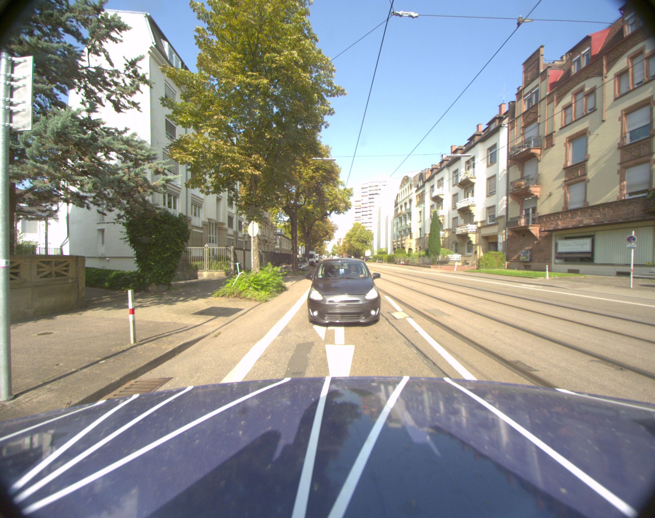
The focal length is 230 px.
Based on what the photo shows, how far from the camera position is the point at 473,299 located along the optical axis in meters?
8.60

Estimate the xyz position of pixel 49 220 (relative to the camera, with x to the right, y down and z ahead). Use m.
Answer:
(-8.32, -1.20, 6.85)

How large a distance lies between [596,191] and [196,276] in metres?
29.3

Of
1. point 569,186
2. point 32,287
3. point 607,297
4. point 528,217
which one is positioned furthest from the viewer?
point 528,217

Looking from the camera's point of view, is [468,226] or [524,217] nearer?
[524,217]

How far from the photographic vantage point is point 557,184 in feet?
63.0

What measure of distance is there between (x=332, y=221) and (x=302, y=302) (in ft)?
130

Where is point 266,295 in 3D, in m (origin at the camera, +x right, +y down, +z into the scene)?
(-2.45, 1.33, 9.12)

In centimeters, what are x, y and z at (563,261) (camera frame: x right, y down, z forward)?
(1977, 1, 1935)

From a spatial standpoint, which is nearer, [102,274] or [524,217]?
[102,274]

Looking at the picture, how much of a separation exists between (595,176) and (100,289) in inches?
1203

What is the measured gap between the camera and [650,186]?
1371 centimetres

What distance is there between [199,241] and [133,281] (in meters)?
14.8

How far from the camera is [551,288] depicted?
12.7 meters

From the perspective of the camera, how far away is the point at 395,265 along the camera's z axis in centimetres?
3874

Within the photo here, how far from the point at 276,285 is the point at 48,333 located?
6085mm

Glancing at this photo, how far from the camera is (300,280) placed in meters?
16.4

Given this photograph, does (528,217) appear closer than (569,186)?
No

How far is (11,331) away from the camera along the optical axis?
4.69m

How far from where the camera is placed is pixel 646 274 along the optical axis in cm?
1361

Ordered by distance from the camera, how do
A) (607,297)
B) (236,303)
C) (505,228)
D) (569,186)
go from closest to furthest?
(236,303) < (607,297) < (569,186) < (505,228)

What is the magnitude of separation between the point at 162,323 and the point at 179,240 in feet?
15.2

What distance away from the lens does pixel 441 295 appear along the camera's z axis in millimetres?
9404
